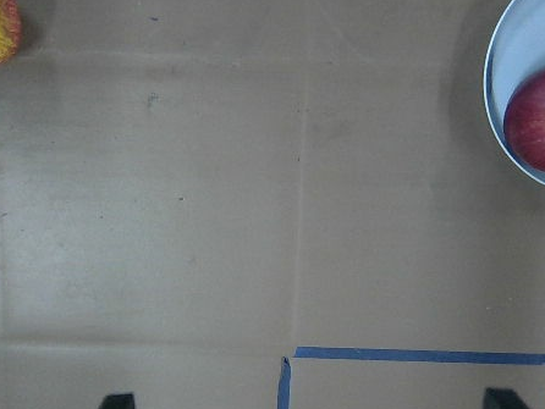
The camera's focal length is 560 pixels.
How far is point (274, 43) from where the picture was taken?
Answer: The depth is 44.1 cm.
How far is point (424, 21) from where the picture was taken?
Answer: The depth is 44.0 cm.
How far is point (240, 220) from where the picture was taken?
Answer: The depth is 46.5 cm.
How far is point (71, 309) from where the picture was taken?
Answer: The depth is 47.6 cm.
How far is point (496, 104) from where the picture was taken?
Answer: The depth is 44.5 cm.
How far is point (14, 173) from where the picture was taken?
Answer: The depth is 45.5 cm.
